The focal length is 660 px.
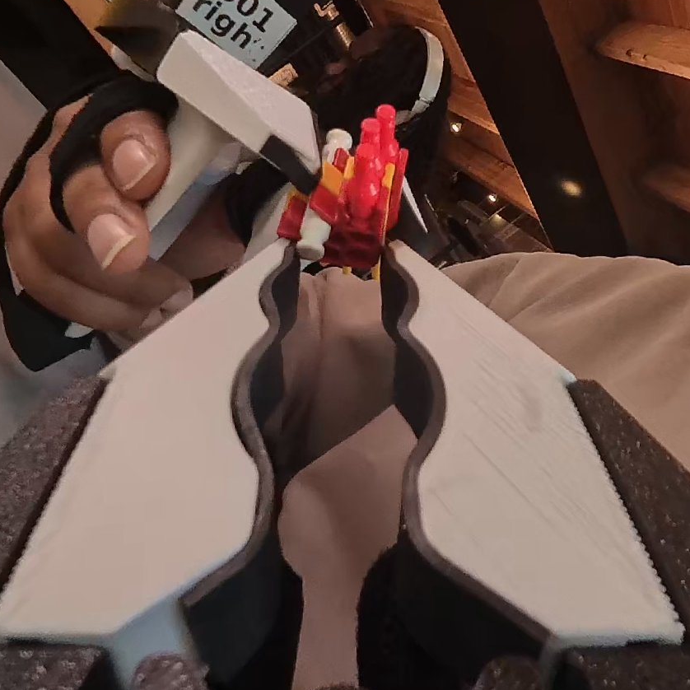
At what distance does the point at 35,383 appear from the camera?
0.914 feet

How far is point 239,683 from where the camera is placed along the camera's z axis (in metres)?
0.261

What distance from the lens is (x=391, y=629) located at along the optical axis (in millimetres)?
277

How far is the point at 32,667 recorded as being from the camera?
0.205ft

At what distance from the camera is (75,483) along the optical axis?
0.080 meters

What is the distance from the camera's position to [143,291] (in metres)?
0.239

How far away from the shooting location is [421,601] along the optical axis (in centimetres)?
7.6
